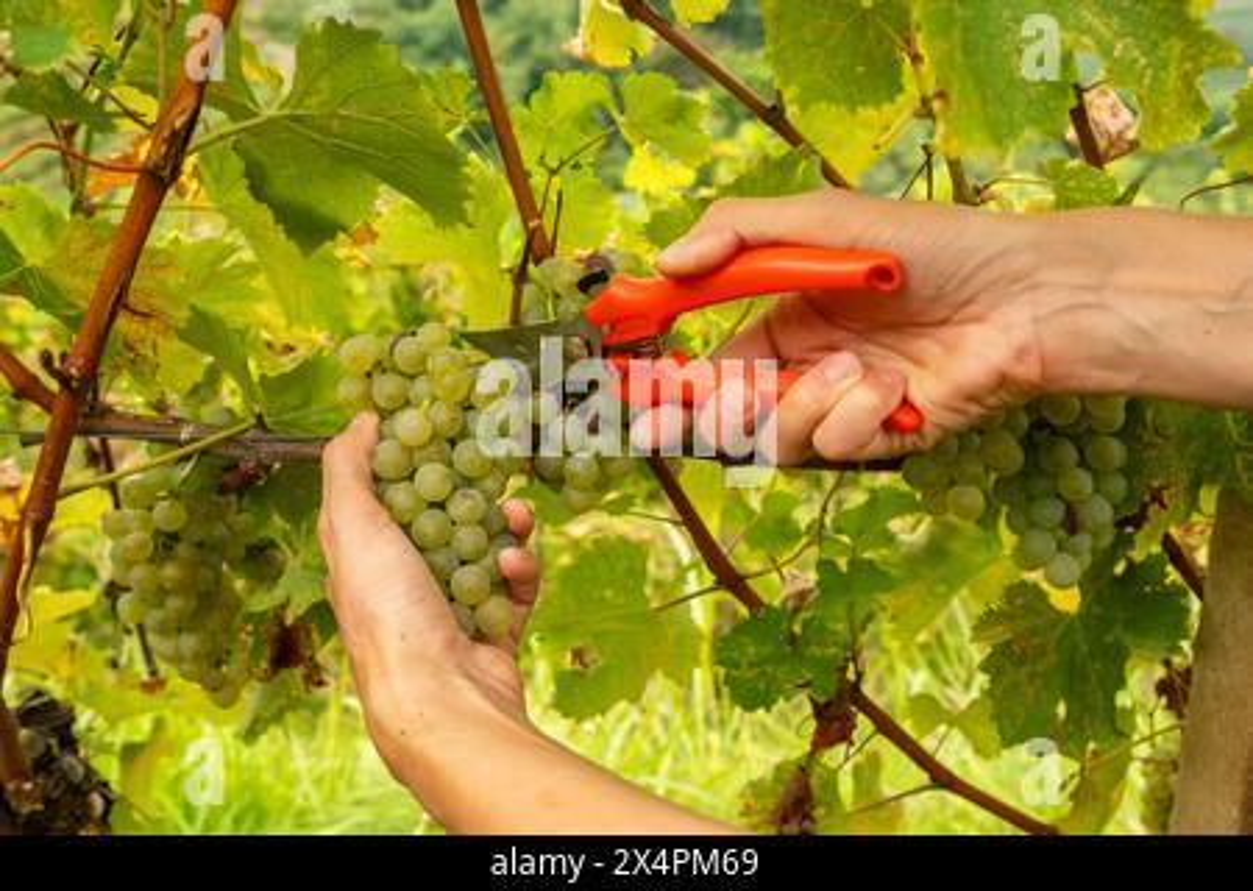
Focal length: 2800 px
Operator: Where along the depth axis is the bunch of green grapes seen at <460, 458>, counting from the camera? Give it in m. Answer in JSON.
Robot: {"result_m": 1.19}
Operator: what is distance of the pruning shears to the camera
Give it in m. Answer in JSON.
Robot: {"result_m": 1.20}
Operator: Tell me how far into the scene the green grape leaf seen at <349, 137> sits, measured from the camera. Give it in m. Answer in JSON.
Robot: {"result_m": 1.24}
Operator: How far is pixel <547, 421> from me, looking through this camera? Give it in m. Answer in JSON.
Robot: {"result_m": 1.22}
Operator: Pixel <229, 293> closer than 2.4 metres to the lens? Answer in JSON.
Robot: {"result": true}
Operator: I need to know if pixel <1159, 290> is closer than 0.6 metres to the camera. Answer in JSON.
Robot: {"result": false}
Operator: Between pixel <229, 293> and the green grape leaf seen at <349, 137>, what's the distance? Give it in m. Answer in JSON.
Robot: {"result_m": 0.24}
